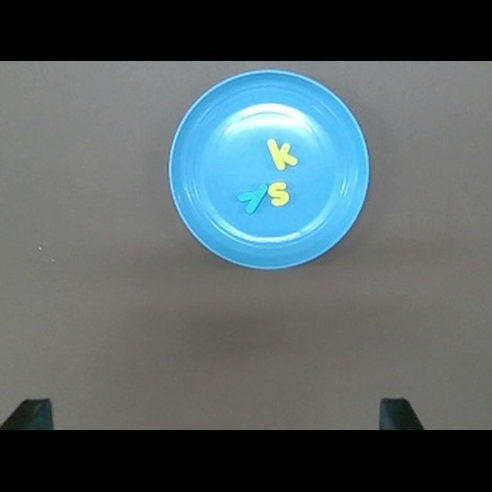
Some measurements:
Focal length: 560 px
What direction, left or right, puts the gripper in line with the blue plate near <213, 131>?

Left

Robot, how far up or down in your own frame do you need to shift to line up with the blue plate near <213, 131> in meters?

Up by 0.098 meters

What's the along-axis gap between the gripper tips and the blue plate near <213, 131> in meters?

0.406 meters

